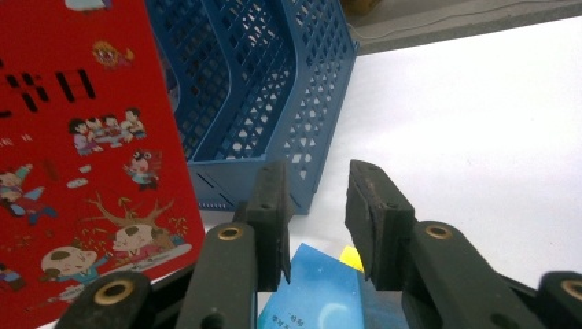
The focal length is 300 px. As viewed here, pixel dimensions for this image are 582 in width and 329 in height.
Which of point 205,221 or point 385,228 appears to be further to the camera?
point 205,221

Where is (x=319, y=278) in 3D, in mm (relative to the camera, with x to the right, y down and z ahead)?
(20, 81, 211)

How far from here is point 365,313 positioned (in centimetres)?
18.4

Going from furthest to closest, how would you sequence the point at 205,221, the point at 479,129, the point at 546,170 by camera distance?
1. the point at 205,221
2. the point at 479,129
3. the point at 546,170

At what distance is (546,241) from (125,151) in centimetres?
27.1

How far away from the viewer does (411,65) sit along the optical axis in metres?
0.36

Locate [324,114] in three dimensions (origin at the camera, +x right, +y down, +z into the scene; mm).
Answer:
(37, -55, 326)

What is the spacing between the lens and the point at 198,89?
0.39 metres

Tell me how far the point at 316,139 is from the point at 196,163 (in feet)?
0.40

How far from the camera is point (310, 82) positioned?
12.19 inches

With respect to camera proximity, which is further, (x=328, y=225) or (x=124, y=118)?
(x=328, y=225)

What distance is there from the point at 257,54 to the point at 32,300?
307 millimetres

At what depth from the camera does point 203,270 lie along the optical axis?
5.8 centimetres

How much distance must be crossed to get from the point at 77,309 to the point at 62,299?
7.58 inches

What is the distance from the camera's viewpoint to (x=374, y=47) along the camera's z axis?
5.126 feet

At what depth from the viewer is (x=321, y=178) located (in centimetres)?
31.2

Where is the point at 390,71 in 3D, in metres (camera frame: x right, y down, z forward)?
(0.123, -0.115, 0.367)

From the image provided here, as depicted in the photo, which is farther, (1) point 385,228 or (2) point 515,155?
(2) point 515,155

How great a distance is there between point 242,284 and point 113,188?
153mm

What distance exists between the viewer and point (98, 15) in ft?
0.45

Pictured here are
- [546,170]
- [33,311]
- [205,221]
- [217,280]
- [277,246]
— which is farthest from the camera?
[205,221]

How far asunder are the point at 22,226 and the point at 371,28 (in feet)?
6.00

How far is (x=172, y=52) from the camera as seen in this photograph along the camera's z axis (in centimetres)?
35.3
